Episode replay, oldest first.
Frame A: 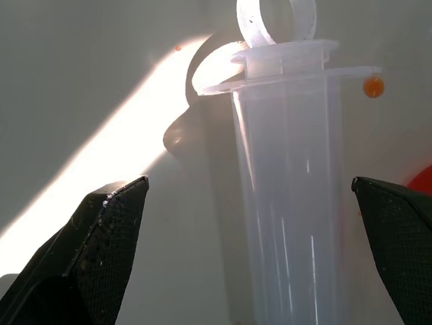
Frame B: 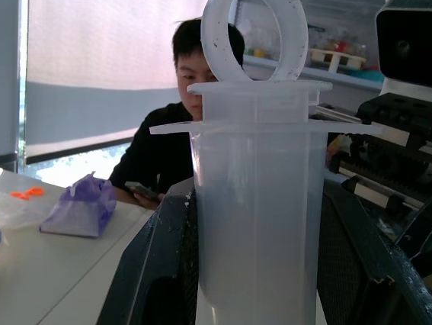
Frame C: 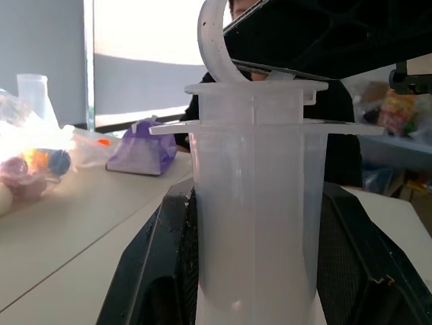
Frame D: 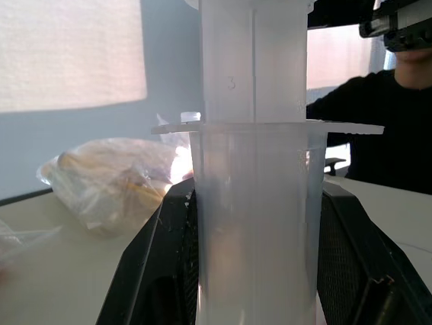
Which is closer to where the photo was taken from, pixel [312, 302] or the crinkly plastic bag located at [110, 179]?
pixel [312, 302]

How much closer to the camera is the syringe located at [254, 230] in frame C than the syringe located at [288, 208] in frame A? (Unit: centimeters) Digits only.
3.1

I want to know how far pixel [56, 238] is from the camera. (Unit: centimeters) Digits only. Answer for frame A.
6.4

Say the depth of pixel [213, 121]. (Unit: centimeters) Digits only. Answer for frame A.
13.2

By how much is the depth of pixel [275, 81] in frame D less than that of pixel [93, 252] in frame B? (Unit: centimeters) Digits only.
41.8

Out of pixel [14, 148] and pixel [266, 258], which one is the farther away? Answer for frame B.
pixel [14, 148]

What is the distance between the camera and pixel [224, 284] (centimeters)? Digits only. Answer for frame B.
8.3

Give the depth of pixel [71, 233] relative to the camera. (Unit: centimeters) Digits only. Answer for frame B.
52.1

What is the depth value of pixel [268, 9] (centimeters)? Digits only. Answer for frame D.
7.6

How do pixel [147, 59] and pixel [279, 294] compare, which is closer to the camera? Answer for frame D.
pixel [279, 294]

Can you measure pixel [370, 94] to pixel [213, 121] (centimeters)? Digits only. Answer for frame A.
6.8

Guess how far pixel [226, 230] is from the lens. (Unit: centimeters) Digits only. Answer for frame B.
7.9

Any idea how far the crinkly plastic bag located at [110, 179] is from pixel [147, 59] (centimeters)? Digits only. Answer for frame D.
59.0

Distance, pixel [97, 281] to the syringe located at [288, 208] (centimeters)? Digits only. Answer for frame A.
6.9

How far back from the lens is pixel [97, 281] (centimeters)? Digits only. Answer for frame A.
6.5

